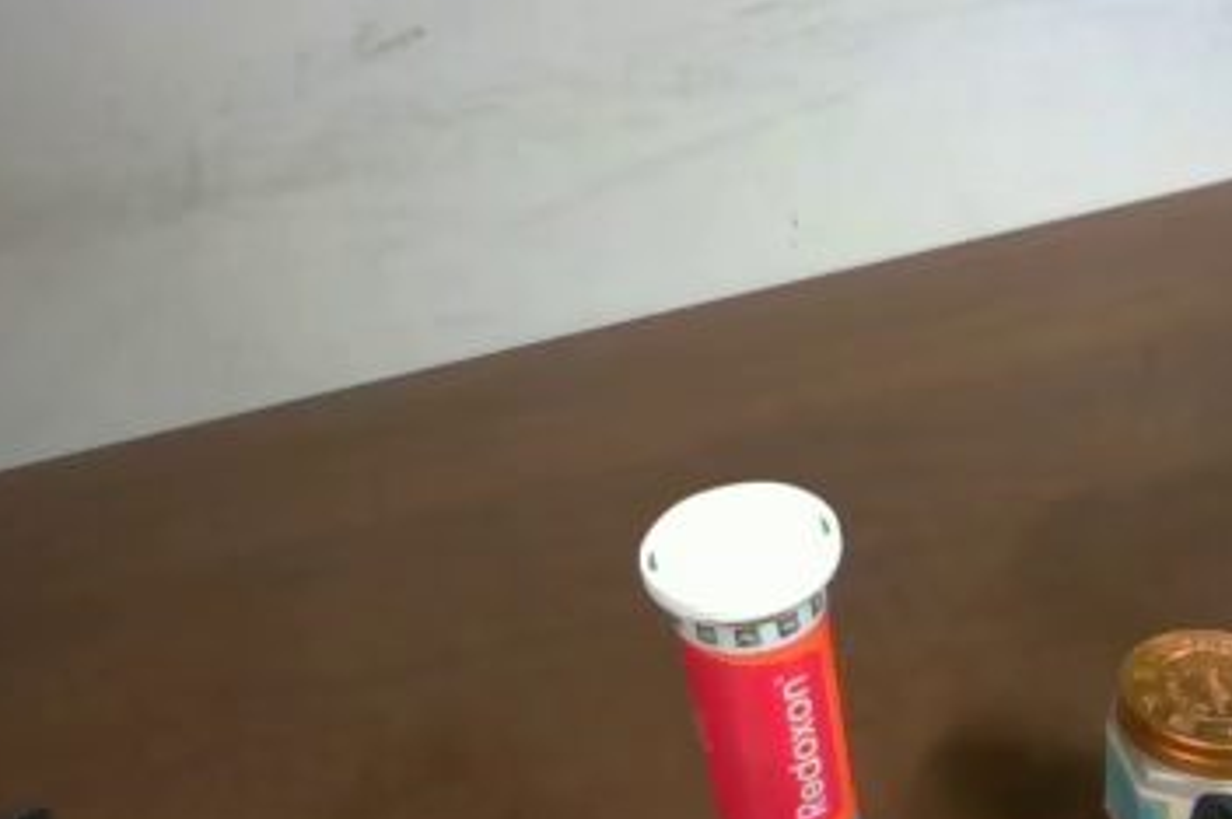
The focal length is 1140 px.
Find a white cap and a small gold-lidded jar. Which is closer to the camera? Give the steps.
White cap: at (743, 547), depth ≈ 18.1 cm
Small gold-lidded jar: at (1209, 733), depth ≈ 23.9 cm
Compare the depths: 18.1 < 23.9
Closer to the camera: white cap
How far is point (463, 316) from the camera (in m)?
0.613
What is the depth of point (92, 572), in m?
0.508
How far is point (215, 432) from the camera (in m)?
0.614
